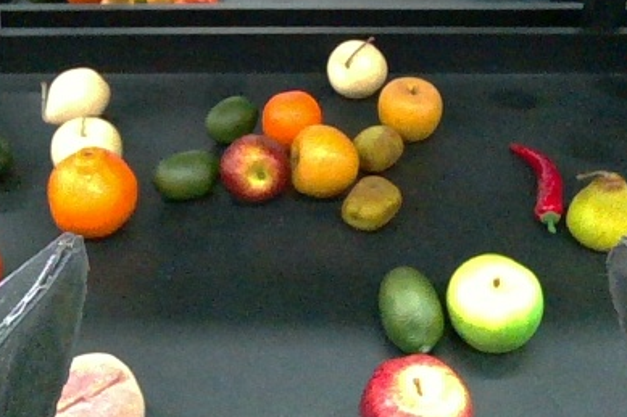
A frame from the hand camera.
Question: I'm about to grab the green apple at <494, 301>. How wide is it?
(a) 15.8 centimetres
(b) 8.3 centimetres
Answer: (b)

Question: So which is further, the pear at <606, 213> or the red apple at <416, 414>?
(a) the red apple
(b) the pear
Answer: (b)

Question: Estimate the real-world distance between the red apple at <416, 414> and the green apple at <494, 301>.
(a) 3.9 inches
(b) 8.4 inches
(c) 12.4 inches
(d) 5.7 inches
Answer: (d)

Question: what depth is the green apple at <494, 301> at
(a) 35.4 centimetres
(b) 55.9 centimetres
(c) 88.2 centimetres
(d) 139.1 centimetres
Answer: (b)

